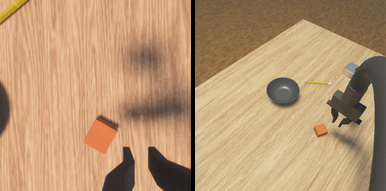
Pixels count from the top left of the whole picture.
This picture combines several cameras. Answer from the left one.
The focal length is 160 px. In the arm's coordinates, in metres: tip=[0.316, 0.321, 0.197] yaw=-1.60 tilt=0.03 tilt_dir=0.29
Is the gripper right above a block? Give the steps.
Block: pixel (100, 135)
Where the gripper would land: (125, 128)
Offset right in the image ≈ -0.040 m
Offset up in the image ≈ -0.004 m
Image right, in the arm's axes = (cos(yaw), sin(yaw)) = (cos(-1.60), sin(-1.60)) = (-0.029, -1.000)
Image up, in the arm's axes = (-sin(yaw), cos(yaw)) = (1.000, -0.029)
Move = offset right × image right + offset up × image up = -0.040 × (-0.029, -1.000) + (-0.004) × (1.000, -0.029) = (-0.003, 0.040) m
New position = tip + move = (0.316, 0.321) + (-0.003, 0.040) = (0.313, 0.361) m
Distance to move = √((-0.003)² + 0.040²) = 0.040 m
Lined up (within 0.02 m)? 0.040 ≥ 0.02, so no
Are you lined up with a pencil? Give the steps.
Pencil: pixel (0, 18)
Where the gripper would land: (125, 128)
Offset right in the image ≈ -0.204 m
Offset up in the image ≈ 0.187 m
Image right, in the arm's axes = (cos(yaw), sin(yaw)) = (cos(-1.60), sin(-1.60)) = (-0.029, -1.000)
Image up, in the arm's axes = (-sin(yaw), cos(yaw)) = (1.000, -0.029)
Move = offset right × image right + offset up × image up = -0.204 × (-0.029, -1.000) + 0.187 × (1.000, -0.029) = (0.193, 0.199) m
New position = tip + move = (0.316, 0.321) + (0.193, 0.199) = (0.509, 0.520) m
Distance to move = √(0.193² + 0.199²) = 0.277 m
Lined up (within 0.02 m)? 0.277 ≥ 0.02, so no
